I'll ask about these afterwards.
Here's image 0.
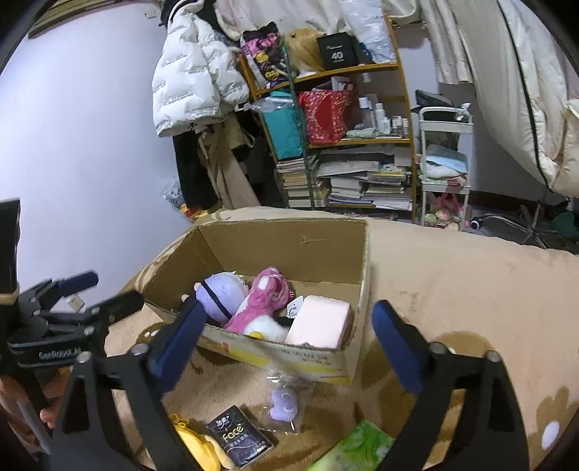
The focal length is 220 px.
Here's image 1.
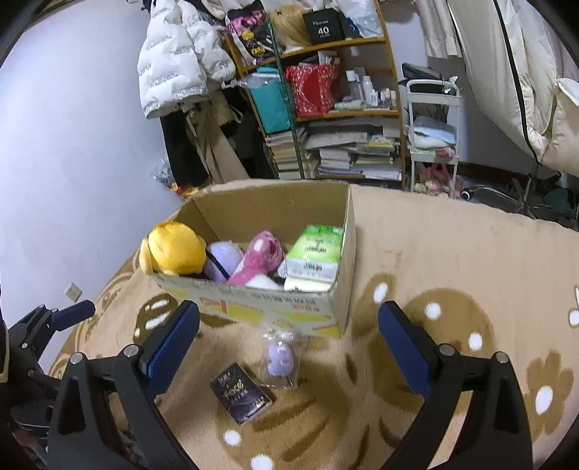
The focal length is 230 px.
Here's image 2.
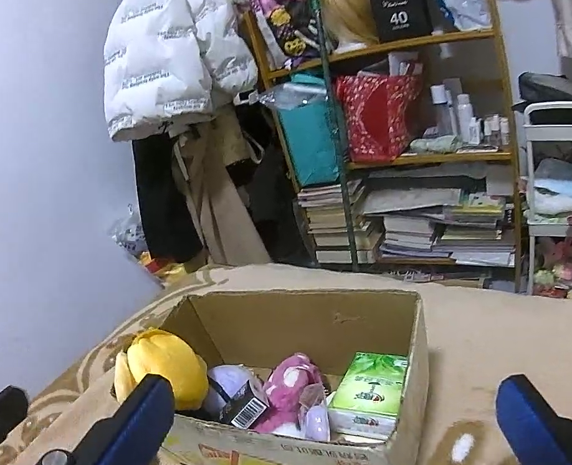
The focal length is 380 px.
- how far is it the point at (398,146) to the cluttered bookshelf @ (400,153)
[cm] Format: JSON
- {"answer_cm": 2.1}
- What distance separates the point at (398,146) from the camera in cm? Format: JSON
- {"answer_cm": 102.7}
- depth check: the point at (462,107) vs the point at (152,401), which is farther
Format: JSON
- {"answer": "point at (462,107)"}
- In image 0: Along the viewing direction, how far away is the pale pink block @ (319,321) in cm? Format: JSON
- {"answer_cm": 20.8}
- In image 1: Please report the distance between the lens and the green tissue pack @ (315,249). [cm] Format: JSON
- {"answer_cm": 21.8}
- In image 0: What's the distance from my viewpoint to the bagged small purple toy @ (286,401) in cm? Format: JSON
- {"answer_cm": 19.0}
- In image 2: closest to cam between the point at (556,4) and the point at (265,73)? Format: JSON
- {"answer": "point at (556,4)"}
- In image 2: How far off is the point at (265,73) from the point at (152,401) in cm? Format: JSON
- {"answer_cm": 113.3}
